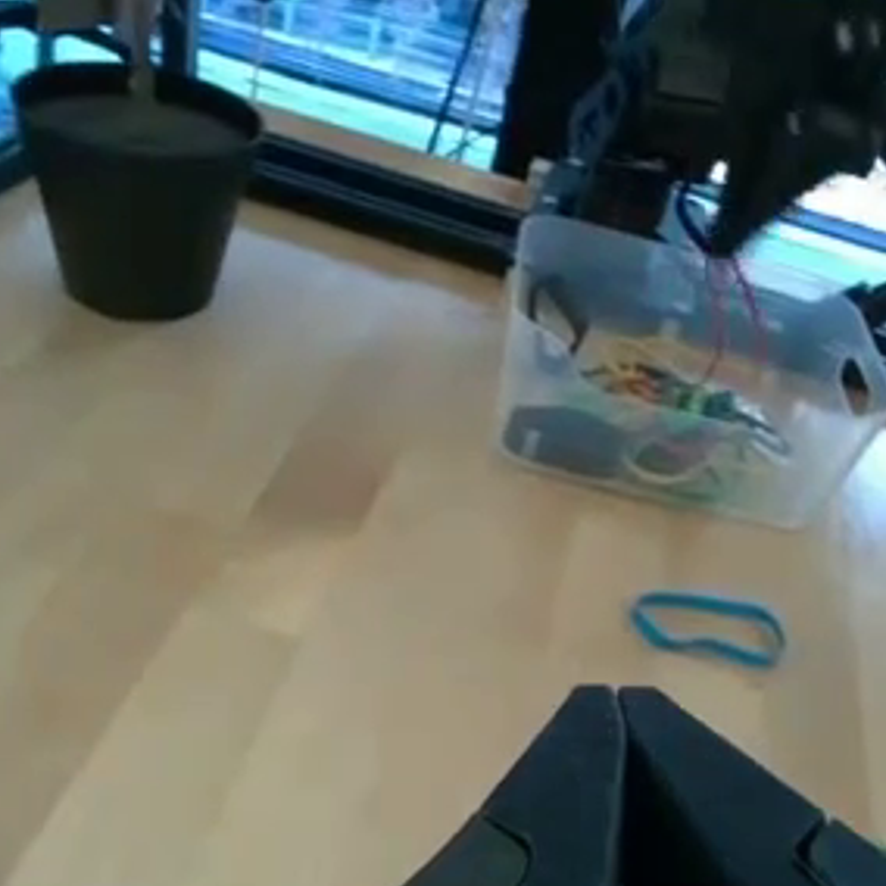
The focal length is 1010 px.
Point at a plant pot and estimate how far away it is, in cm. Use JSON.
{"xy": [138, 157], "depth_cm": 46.9}
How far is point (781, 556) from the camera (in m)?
0.522
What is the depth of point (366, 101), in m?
2.907
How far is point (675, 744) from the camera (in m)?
0.089
